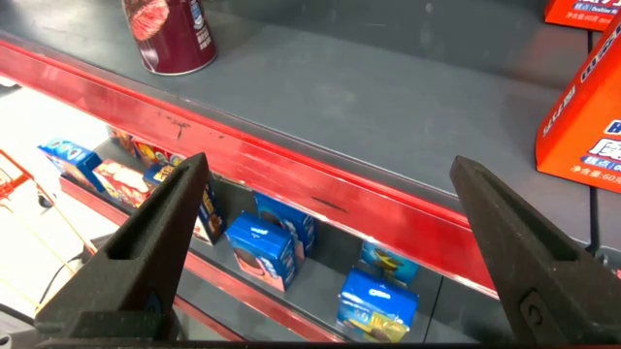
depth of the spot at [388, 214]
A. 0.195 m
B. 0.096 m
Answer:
A
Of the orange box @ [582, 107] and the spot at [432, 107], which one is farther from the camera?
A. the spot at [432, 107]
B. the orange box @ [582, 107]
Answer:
A
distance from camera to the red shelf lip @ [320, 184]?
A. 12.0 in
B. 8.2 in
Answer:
B
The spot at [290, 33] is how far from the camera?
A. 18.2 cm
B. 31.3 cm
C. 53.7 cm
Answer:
B
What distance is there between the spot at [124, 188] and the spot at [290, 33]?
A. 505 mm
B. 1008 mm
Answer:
A
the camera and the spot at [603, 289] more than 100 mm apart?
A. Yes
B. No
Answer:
B
